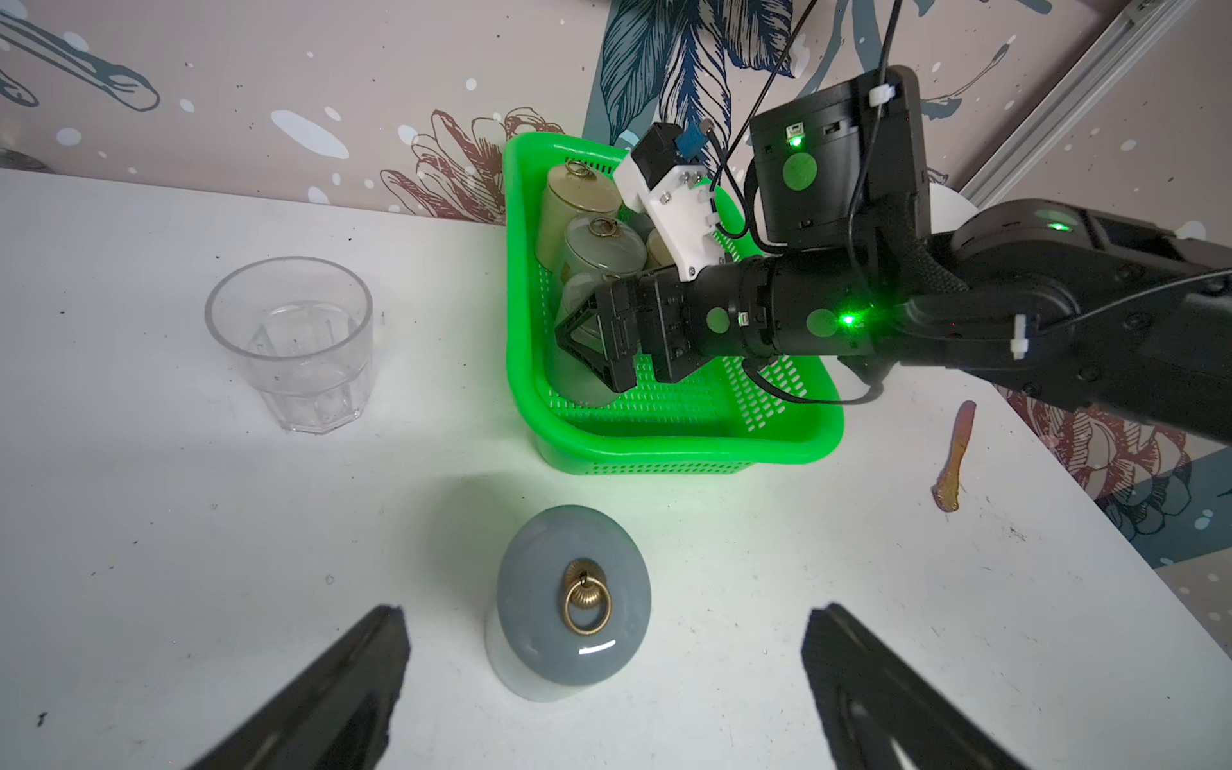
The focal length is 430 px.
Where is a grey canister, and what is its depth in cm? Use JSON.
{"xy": [571, 611], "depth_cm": 20.0}
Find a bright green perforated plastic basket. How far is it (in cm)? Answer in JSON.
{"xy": [708, 423], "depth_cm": 42.0}
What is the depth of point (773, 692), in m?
0.296
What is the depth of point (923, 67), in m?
0.573
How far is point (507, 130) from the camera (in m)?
0.486
